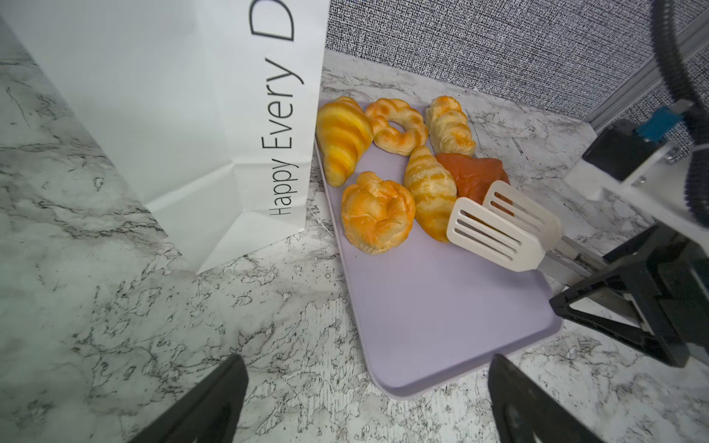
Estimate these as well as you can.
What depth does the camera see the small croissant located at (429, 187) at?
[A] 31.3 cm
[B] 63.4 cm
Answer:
A
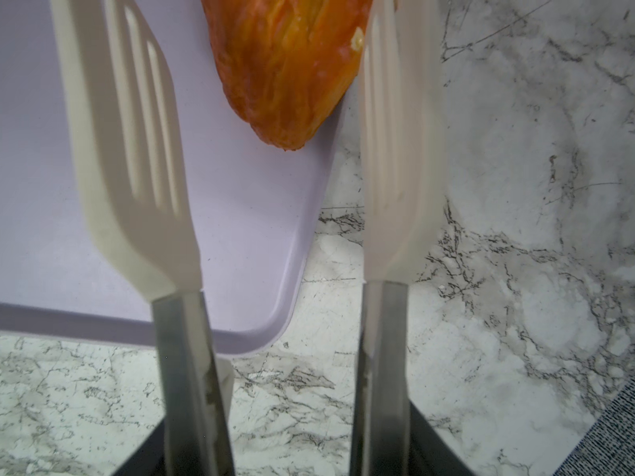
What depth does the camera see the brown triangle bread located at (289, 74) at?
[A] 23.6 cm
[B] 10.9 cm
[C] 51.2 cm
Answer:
B
